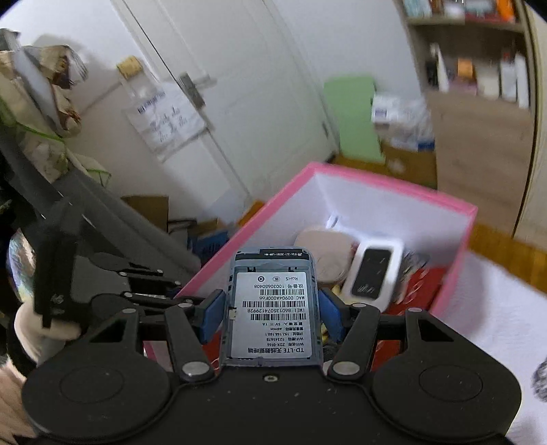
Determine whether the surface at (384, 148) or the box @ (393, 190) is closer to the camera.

The box @ (393, 190).

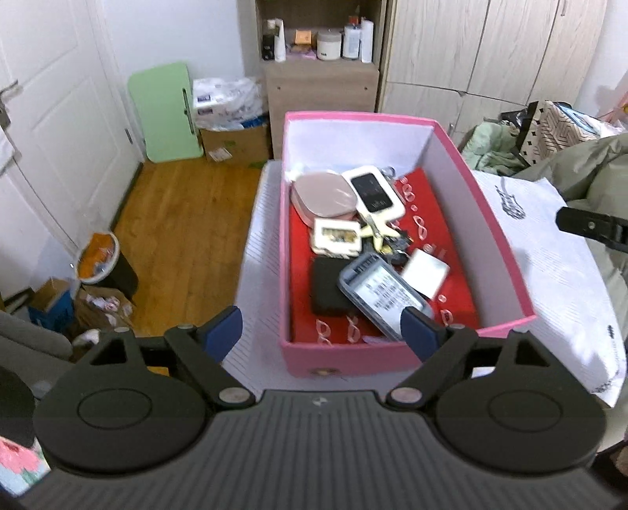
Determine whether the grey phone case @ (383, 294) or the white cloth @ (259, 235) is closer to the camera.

The grey phone case.

